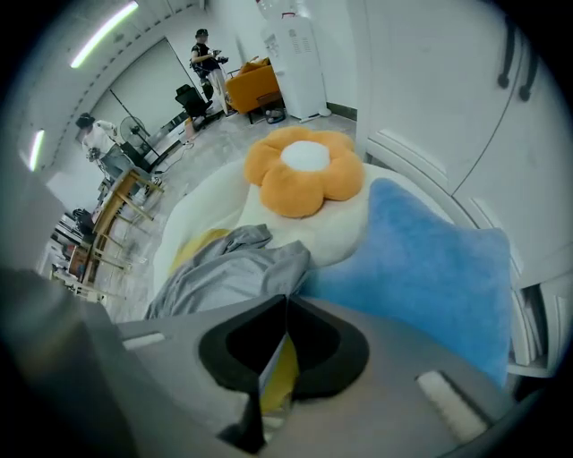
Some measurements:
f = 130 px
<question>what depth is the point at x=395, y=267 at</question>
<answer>Measured from the camera, the point at x=395, y=267 is 86 mm away.</answer>
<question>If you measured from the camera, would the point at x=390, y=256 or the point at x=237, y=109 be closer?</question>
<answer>When the point at x=390, y=256 and the point at x=237, y=109 are compared by distance to the camera, the closer is the point at x=390, y=256.</answer>
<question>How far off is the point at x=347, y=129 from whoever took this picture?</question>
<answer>The image puts the point at x=347, y=129 at a depth of 755 mm.</answer>
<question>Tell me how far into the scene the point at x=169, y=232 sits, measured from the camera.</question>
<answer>In camera coordinates, the point at x=169, y=232 has a depth of 369 mm.</answer>
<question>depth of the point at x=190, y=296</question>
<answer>Relative to the camera, the point at x=190, y=296 sits at a depth of 187 mm.</answer>
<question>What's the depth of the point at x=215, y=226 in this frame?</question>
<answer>The camera sees the point at x=215, y=226 at a depth of 326 mm.</answer>
